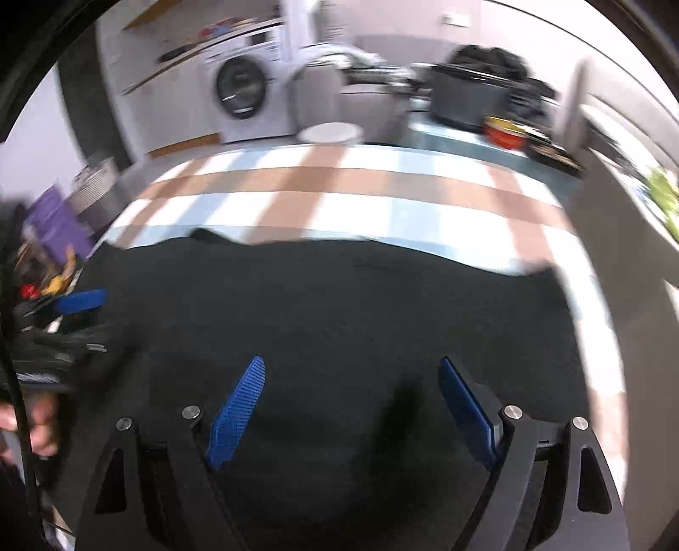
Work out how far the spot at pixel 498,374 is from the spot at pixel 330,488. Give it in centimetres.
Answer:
12.6 centimetres
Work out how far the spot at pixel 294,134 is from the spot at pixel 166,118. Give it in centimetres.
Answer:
147.3 centimetres
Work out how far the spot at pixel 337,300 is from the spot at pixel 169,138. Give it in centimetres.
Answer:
295.0 centimetres
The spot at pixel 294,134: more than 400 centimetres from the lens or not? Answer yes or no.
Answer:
No
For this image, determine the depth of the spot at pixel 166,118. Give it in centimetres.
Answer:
163.0 centimetres
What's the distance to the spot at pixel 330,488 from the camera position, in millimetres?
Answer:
111 millimetres
